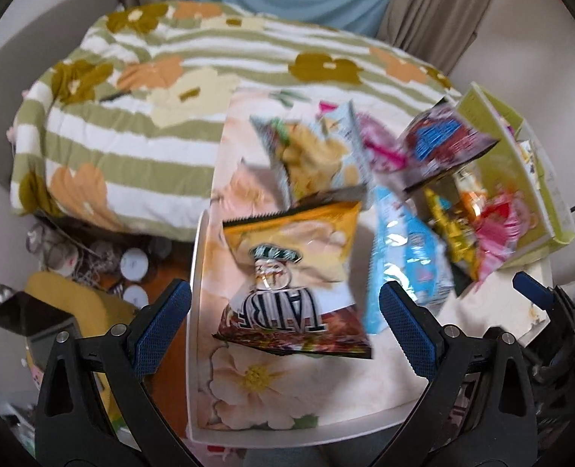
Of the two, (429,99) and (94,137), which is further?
(429,99)

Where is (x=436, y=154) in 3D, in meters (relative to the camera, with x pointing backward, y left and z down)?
(-0.191, -0.152, -0.077)

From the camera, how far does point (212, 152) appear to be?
0.475 metres

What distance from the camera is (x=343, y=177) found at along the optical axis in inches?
7.25

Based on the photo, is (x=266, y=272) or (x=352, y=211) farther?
(x=352, y=211)

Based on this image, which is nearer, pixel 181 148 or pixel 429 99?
pixel 181 148

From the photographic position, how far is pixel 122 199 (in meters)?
0.438

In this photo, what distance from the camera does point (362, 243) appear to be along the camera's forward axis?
9.19 inches

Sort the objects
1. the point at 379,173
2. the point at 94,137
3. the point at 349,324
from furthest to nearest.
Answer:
the point at 94,137, the point at 379,173, the point at 349,324

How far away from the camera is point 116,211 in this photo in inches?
17.48

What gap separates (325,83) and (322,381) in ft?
2.362

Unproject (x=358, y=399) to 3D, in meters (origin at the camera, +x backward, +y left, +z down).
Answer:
(-0.173, -0.067, 0.160)

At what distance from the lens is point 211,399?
0.498 ft

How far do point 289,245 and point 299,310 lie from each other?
42 millimetres

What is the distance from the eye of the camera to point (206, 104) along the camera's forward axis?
0.517 m

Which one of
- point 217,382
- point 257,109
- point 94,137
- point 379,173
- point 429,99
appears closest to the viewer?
point 217,382

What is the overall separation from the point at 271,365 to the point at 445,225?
0.684 feet

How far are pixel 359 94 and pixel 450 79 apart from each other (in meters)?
1.107

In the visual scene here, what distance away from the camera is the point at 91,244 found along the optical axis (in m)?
0.683

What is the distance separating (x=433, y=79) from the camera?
811 mm

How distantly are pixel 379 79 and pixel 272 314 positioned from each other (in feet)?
2.937

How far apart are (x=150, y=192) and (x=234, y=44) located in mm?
610

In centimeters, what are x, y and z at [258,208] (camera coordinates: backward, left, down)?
(-22.6, 2.8, -2.4)
